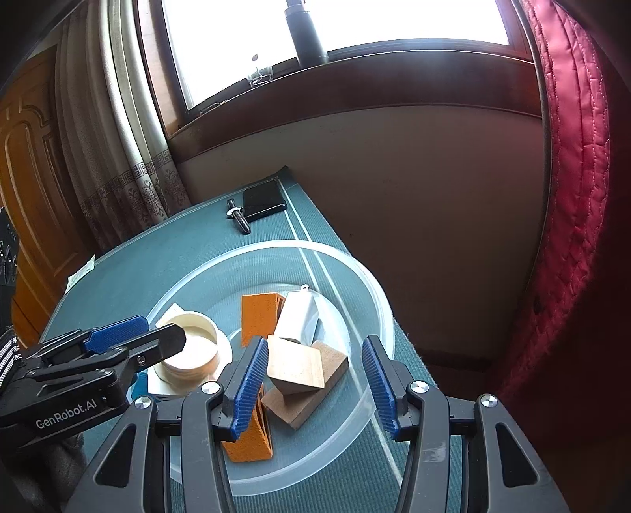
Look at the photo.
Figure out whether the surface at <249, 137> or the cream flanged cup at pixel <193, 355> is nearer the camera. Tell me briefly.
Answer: That's the cream flanged cup at pixel <193, 355>.
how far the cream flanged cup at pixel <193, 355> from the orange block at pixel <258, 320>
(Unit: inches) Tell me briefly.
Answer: Just about 2.2 inches.
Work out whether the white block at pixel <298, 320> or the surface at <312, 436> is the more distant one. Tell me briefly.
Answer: That would be the white block at pixel <298, 320>.
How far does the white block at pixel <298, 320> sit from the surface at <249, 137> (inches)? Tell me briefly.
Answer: That's roughly 21.7 inches.
